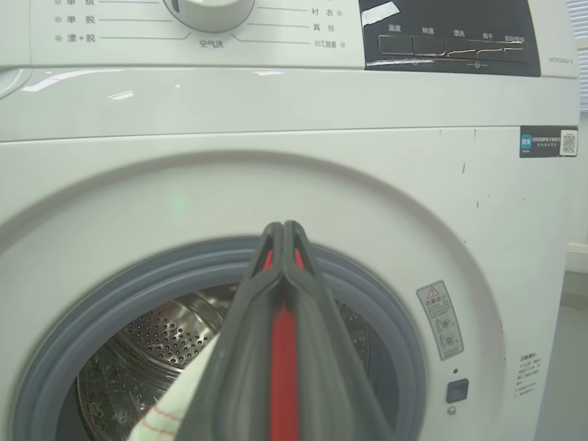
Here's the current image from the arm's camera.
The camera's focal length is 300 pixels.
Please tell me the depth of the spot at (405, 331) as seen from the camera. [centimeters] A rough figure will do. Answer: It's about 27 cm away.
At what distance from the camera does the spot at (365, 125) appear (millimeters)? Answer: I'd estimate 207 mm.
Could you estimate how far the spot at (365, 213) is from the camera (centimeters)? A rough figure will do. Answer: 23 cm, roughly.
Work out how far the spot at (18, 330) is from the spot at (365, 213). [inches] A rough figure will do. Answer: Roughly 10 in in a straight line.
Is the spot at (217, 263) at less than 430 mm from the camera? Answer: Yes
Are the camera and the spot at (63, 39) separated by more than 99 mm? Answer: Yes
